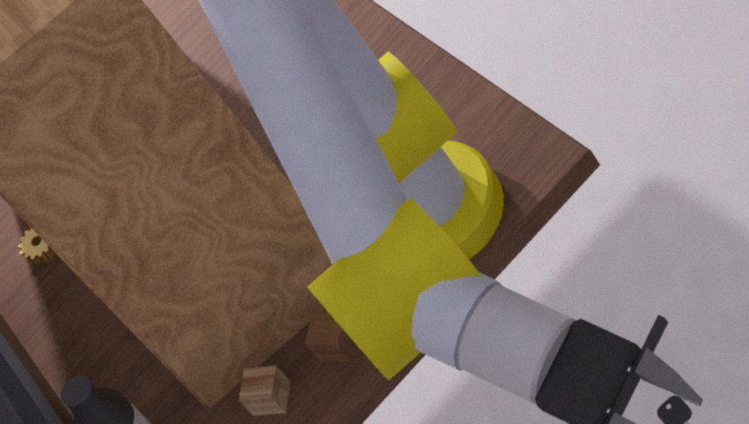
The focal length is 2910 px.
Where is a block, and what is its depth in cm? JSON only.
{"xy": [329, 339], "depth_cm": 262.3}
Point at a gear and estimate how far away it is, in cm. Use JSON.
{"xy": [35, 249], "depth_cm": 283.7}
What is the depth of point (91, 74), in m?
2.350
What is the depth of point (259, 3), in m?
2.239
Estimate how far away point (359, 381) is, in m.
2.628
